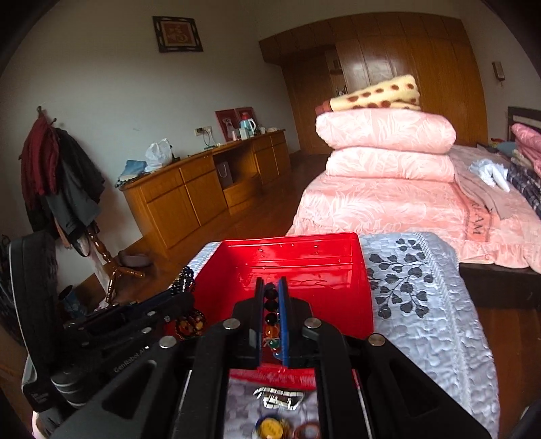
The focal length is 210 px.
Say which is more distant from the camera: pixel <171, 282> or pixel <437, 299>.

pixel <171, 282>

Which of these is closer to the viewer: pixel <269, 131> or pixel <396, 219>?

pixel <396, 219>

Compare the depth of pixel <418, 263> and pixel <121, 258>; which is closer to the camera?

pixel <418, 263>

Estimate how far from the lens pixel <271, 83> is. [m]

3.12

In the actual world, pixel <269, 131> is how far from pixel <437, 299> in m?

2.75

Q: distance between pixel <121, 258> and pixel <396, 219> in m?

1.82

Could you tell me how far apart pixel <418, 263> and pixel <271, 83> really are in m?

3.95

